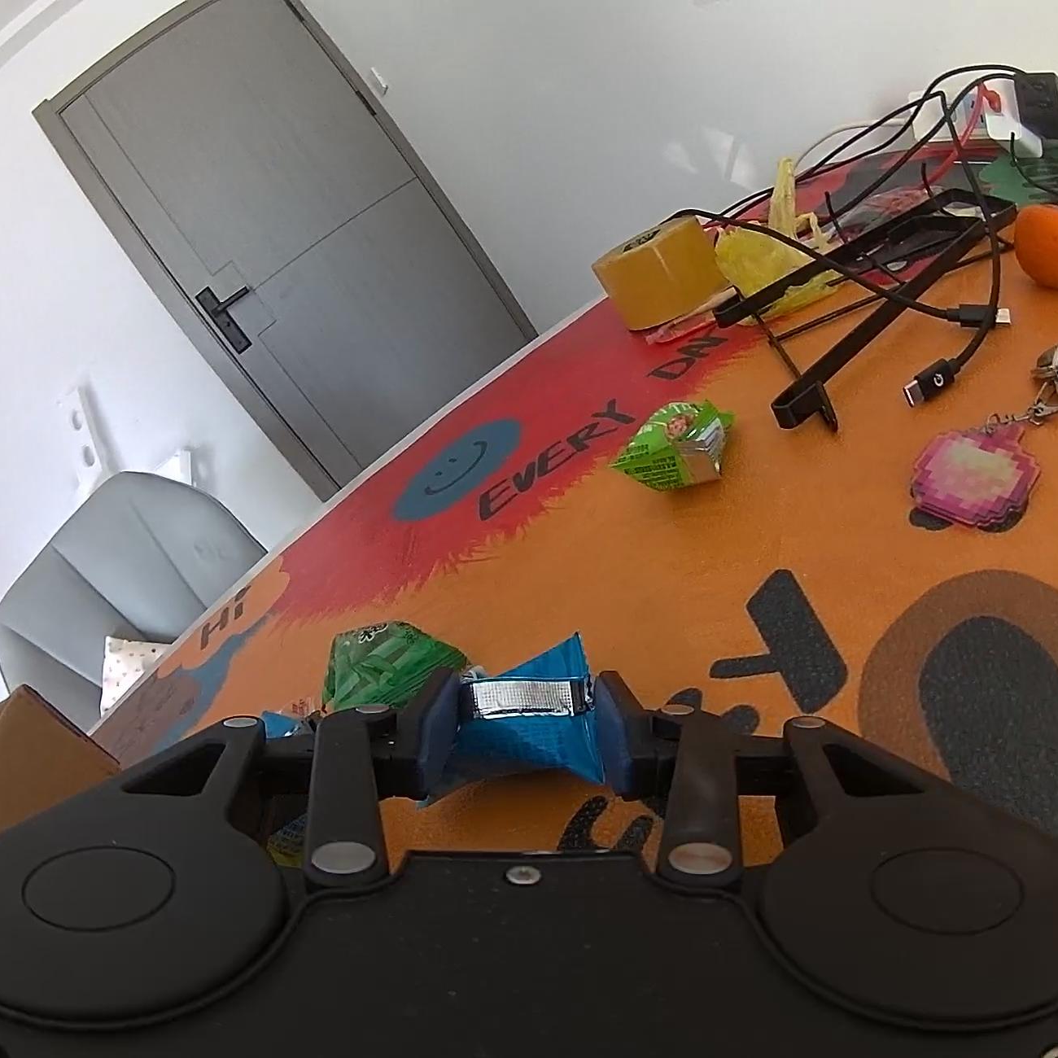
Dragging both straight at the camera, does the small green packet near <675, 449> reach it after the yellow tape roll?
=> no
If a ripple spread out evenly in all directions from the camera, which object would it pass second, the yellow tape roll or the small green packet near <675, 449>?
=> the yellow tape roll
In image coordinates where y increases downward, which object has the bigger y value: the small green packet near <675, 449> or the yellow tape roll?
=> the small green packet
